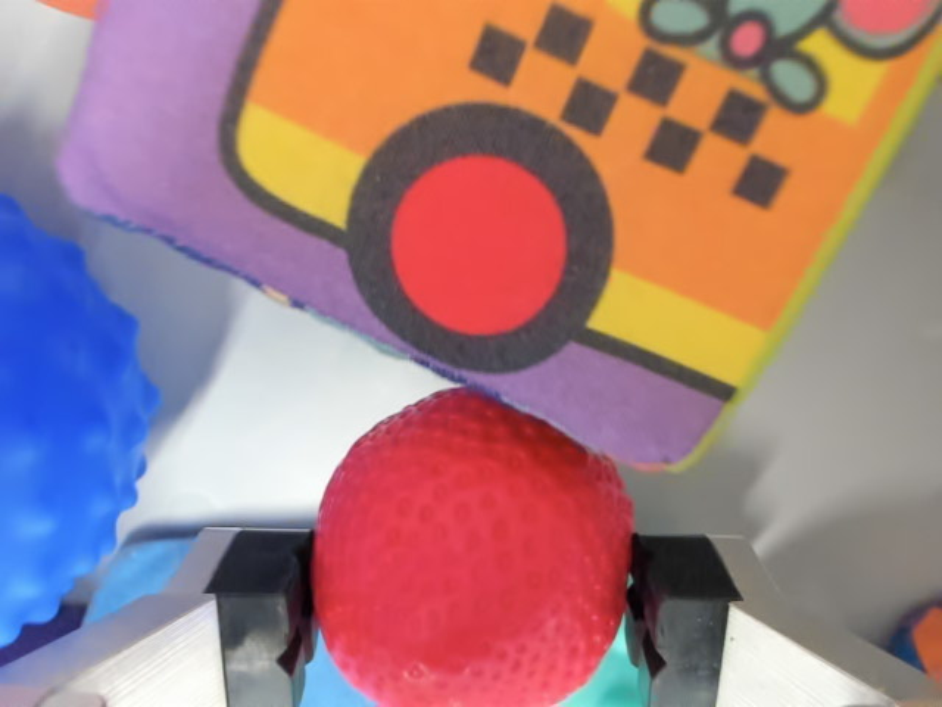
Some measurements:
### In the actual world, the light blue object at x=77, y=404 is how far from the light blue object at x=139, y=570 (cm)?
6.7 cm

